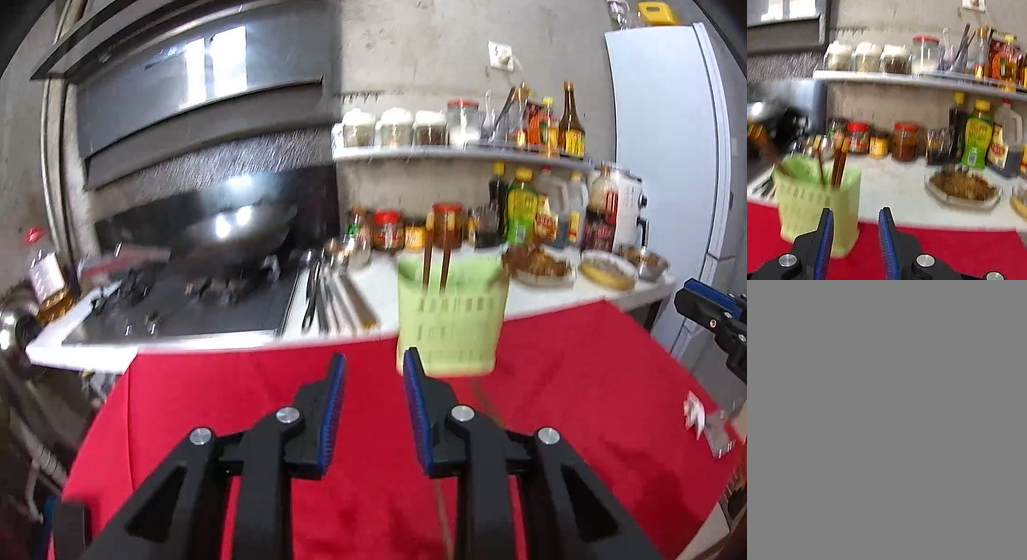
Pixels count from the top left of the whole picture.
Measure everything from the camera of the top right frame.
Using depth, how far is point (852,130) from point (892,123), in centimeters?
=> approx. 15.1 cm
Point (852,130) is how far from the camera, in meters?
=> approx. 0.809 m
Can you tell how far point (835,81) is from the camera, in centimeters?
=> approx. 82.9 cm
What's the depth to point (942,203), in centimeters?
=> approx. 56.2 cm
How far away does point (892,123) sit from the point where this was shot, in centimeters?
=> approx. 85.9 cm
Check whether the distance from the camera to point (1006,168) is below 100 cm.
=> yes
